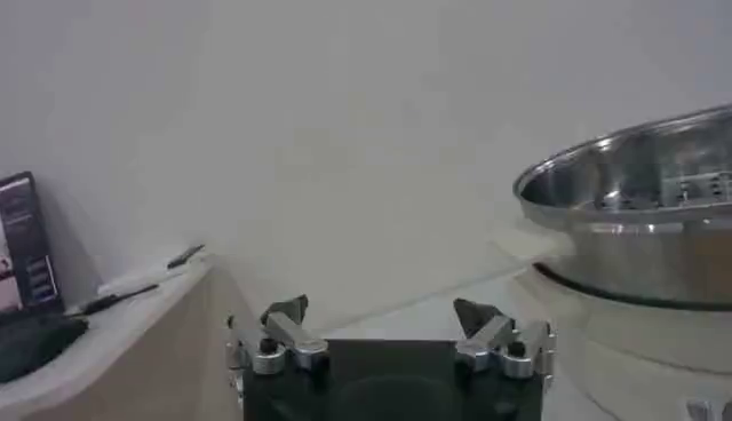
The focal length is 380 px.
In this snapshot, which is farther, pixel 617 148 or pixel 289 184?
pixel 289 184

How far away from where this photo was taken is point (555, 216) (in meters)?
0.306

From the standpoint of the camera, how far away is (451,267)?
0.690 m

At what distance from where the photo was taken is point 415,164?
2.120 ft

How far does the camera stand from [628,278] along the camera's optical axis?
0.271 metres

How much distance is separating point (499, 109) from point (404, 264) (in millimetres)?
313

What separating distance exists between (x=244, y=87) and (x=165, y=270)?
0.334 meters

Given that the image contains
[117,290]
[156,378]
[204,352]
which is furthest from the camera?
[204,352]

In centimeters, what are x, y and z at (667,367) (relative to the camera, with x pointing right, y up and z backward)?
(23.3, -12.0, -28.8)

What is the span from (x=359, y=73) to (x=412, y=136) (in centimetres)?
13.4

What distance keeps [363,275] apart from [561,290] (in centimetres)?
40.9

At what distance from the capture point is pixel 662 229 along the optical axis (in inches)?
9.48

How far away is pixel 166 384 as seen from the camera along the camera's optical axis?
58.1 centimetres

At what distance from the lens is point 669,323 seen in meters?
0.265

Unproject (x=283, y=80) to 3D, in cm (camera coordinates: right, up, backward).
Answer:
(-13.2, 21.4, -61.9)

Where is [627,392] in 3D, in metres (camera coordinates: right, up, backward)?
(0.228, -0.157, -0.324)

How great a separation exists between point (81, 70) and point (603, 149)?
79.3 cm

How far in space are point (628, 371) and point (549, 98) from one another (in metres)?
0.440

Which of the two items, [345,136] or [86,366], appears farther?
[345,136]

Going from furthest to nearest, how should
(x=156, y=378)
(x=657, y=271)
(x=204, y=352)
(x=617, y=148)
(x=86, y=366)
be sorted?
1. (x=204, y=352)
2. (x=156, y=378)
3. (x=617, y=148)
4. (x=86, y=366)
5. (x=657, y=271)

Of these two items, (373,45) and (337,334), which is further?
(337,334)

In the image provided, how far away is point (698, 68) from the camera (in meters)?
0.588

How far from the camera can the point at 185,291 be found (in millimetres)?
567
